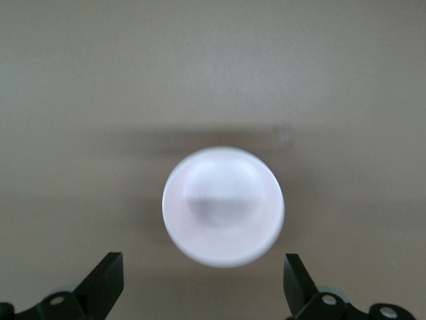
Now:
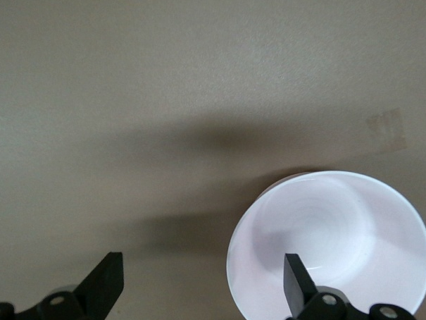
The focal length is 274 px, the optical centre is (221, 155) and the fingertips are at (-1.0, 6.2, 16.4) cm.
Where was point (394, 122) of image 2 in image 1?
[288, 131]
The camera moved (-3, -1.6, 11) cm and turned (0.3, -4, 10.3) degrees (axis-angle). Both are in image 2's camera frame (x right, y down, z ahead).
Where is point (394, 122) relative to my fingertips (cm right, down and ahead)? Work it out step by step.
In image 1: (288, 131)
Lens distortion: small
Without the rotation = (288, 131) rotated by (-0.3, 4, -10.3) degrees = (303, 118)
Shift in x = 303 - 394 = -91 px
Pixels from centre = 303 - 221 = 82 px
Depth = (focal length * move right - pixels from centre * move ahead) / shift = (274 * (-3) - 82 * 11) / (-91) = (-822 - 902) / (-91) = -1724 / (-91) = 18.9 cm
Right of the camera ~ 12.1 cm
Down from the camera ~ -2.3 cm
From the fingertips = (right, down, depth) - fingertips = (12.1, -2.3, 18.9) - (-1.0, 6.2, 16.4) = (13.1, -8.5, 2.5) cm
Between the fingers? no
